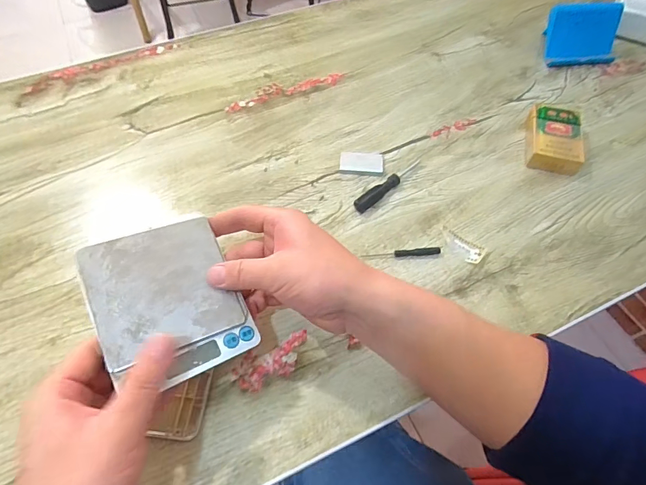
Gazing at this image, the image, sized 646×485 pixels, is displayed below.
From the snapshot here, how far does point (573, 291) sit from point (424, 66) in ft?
1.20

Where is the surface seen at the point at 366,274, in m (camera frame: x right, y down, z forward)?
(0.031, 0.023, 0.285)

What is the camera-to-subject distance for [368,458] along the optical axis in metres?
0.43

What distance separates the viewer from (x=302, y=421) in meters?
0.33

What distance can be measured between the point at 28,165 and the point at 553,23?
710 mm

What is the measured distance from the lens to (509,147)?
48.9 centimetres

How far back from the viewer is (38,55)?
1796mm

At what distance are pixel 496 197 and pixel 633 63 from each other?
0.34 meters

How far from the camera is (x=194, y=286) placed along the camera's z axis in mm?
313

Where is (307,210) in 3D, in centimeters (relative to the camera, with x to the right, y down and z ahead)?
(-1.8, -3.6, 44.2)

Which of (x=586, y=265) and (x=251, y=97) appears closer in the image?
(x=586, y=265)

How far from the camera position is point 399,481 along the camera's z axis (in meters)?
0.42

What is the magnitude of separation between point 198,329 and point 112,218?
20.9 cm

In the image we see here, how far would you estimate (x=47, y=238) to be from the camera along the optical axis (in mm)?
418

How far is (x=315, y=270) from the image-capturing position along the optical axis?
282mm

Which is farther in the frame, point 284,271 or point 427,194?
point 427,194

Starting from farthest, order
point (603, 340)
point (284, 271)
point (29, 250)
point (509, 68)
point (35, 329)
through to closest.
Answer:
1. point (603, 340)
2. point (509, 68)
3. point (29, 250)
4. point (35, 329)
5. point (284, 271)

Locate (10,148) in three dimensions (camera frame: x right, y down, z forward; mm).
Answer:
(-381, -114, 487)

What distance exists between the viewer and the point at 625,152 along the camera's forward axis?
478 millimetres

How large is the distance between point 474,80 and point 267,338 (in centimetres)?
45.3

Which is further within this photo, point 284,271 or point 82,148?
point 82,148

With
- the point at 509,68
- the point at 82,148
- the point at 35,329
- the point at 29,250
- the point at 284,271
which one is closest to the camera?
the point at 284,271

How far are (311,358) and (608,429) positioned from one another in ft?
0.71
